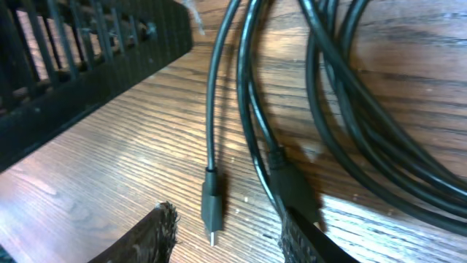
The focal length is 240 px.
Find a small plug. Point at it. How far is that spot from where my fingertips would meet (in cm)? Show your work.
Where the fingertips would meet: at (230, 217), depth ≈ 9.5 cm
Small plug: at (211, 196), depth ≈ 12.7 cm
Forward = object depth - fingertip depth = 12.7 - 9.5 = 3.2 cm
Right of the fingertips ≈ -1.0 cm
Down from the fingertips ≈ 0.1 cm
Straight-line distance = √(forward² + right² + down²) = √(3.2² + (-1.0)² + 0.1²) = 3.4 cm
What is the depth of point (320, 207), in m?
0.106
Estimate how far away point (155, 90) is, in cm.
14.4
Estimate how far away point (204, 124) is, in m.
0.130
